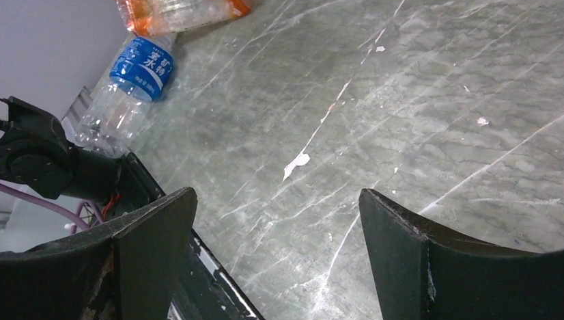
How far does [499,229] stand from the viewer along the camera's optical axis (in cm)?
18.3

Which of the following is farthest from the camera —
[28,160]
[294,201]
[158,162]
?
[158,162]

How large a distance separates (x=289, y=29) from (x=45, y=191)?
338 millimetres

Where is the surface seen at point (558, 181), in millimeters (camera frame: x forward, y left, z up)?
(175, -169, -13)

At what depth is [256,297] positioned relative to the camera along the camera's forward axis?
0.258 metres

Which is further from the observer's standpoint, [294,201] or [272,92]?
[272,92]

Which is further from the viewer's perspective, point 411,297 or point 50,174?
point 50,174

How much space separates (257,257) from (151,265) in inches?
6.92

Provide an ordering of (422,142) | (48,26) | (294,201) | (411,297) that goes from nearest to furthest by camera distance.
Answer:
(411,297) < (422,142) < (294,201) < (48,26)

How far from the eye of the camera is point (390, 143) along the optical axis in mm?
238

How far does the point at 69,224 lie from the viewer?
0.449 meters

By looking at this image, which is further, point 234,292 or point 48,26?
point 48,26

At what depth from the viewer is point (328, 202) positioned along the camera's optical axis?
25.1 cm

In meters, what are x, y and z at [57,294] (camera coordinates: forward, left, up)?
(0.063, 0.047, -0.028)

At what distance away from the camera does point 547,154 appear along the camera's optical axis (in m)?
0.182

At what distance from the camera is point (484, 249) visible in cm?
6.9

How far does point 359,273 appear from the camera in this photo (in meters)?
0.219

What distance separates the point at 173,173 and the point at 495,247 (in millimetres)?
355

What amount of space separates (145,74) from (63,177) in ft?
0.546

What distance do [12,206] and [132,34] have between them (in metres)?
0.423

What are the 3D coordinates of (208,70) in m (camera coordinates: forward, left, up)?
(0.404, 0.100, 0.122)

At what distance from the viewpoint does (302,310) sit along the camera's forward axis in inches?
9.17
